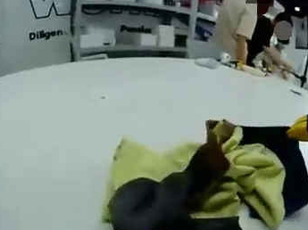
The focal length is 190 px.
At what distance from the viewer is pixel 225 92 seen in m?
0.664

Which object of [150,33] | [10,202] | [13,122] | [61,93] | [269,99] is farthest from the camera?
[150,33]

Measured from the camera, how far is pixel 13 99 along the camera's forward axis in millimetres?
461

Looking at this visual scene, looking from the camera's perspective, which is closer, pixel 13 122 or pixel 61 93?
pixel 13 122

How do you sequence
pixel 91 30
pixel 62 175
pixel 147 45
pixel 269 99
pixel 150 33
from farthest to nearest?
pixel 150 33, pixel 147 45, pixel 91 30, pixel 269 99, pixel 62 175

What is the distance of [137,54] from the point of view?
266.4 cm

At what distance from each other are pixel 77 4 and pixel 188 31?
147.9cm

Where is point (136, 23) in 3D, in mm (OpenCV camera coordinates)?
(-243, -1404, 2640)

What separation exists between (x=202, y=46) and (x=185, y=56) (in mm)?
1563

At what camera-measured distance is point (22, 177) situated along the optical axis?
20.9cm

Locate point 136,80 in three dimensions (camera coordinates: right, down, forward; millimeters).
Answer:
(-60, -120, 649)

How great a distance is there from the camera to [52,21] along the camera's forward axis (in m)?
2.007

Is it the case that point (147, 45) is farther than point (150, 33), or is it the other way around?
point (150, 33)

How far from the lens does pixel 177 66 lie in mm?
972

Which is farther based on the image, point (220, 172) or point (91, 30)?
point (91, 30)

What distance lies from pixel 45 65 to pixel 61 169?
2443 millimetres

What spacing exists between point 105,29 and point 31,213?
2.351 meters

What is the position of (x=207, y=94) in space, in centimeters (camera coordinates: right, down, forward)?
(17.5, -7.3, 60.6)

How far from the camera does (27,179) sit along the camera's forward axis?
0.684 feet

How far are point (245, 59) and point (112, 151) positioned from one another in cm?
166.4

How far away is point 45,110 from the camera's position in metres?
0.401

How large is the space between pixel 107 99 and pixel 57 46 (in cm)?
223.8

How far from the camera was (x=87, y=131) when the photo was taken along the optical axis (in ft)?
1.091
